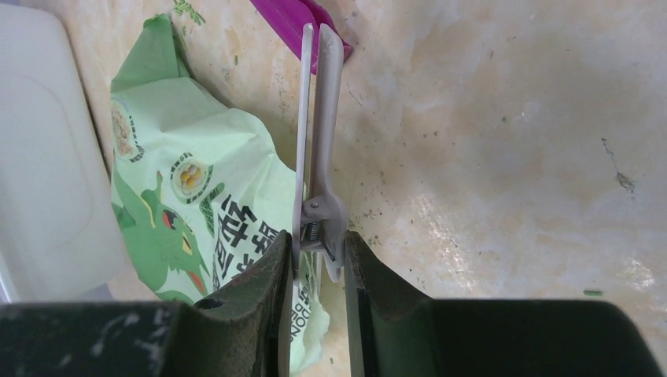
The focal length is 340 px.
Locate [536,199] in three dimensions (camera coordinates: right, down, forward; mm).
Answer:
(87, 4, 146)

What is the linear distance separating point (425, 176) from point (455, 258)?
4.6 centimetres

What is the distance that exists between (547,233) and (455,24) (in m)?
0.099

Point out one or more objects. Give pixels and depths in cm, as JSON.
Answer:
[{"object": "grey spring clip", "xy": [318, 157], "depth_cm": 14.2}, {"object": "litter box wall", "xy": [47, 157], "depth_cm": 42.1}, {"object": "bag", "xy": [197, 204], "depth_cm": 23.4}]

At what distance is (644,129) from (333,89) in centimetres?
11.1

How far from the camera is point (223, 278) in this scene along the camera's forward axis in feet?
0.731

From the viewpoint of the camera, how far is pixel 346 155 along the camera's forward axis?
20.6cm

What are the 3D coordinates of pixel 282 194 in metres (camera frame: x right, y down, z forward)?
(-0.029, 0.002, 0.191)

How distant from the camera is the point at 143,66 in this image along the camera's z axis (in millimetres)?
265

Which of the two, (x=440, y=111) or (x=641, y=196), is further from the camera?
(x=440, y=111)

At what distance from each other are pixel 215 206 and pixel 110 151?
0.346m

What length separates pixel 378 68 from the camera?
0.177m

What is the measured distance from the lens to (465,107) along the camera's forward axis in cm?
15.4

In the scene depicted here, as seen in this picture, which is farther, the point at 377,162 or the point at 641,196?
the point at 377,162

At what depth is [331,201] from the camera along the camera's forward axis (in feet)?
0.480

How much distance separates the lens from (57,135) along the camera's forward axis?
0.430m

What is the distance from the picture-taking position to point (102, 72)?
412mm

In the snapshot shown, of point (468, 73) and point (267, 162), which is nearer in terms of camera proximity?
point (468, 73)
